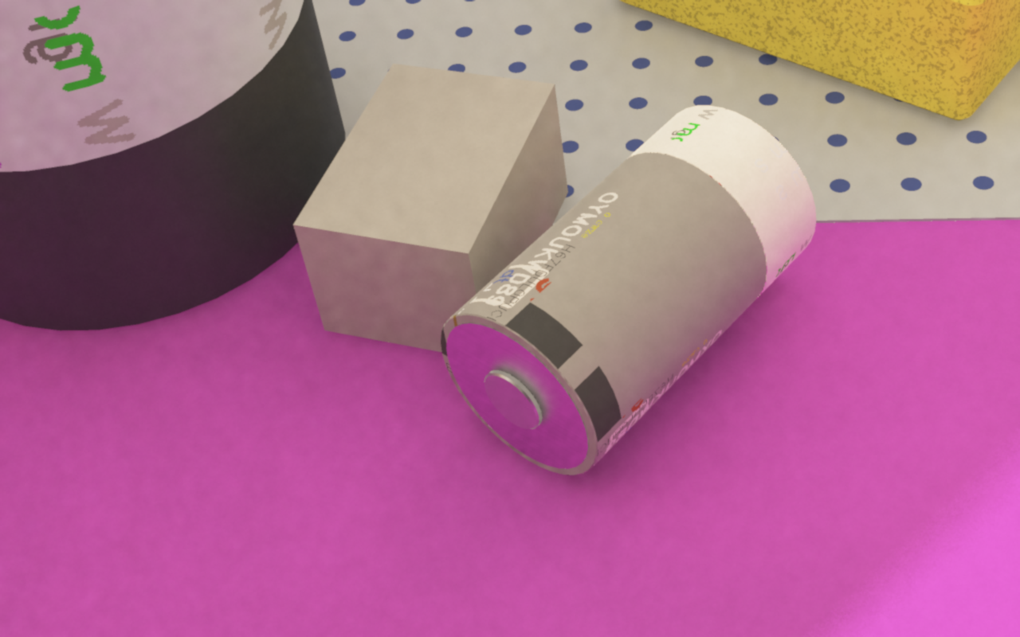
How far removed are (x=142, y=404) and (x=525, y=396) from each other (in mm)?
78

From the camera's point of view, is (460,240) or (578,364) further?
(460,240)

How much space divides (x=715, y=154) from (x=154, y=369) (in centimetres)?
10.9

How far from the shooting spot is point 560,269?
0.821 feet

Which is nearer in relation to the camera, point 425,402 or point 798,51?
point 425,402

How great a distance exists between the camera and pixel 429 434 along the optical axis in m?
0.274

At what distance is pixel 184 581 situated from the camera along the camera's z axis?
0.259 meters

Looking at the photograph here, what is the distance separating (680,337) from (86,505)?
10.5 cm

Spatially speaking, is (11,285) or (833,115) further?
(833,115)

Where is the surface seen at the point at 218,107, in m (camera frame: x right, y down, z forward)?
(-0.051, -0.037, 0.279)

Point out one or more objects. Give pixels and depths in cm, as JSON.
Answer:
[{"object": "block", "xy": [430, 201], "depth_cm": 27.4}]

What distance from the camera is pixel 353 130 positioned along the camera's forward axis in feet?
0.952

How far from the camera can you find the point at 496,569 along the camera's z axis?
0.253 meters

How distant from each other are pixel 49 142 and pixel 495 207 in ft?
0.248

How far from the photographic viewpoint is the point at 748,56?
0.334 m

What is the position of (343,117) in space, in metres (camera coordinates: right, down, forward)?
(-0.035, -0.042, 0.336)

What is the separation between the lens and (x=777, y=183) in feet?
0.874

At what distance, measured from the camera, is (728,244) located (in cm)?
26.0
